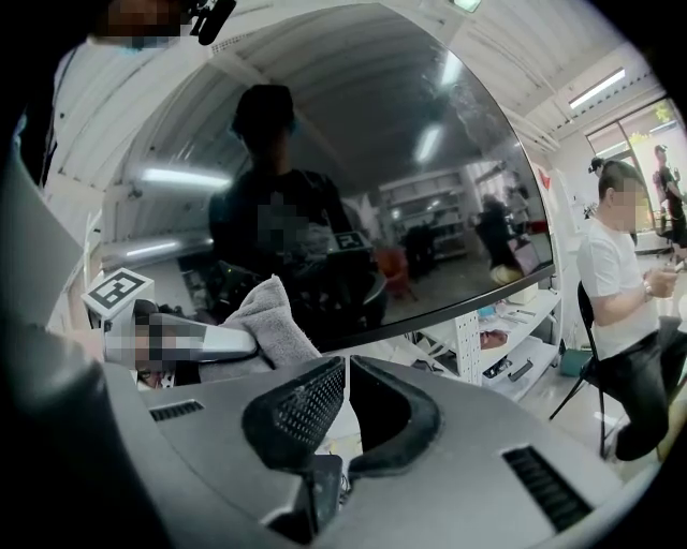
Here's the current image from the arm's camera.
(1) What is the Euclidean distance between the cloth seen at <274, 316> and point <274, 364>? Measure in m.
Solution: Somewhere around 0.051 meters.
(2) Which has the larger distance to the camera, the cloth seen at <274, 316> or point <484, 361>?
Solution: Point <484, 361>.
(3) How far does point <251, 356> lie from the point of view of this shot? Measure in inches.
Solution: The depth is 5.7 inches.
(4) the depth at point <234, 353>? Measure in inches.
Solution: Maybe 5.0 inches.
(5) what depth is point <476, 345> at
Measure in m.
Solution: Maybe 0.485 meters.
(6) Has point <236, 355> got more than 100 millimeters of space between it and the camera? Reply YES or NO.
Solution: YES
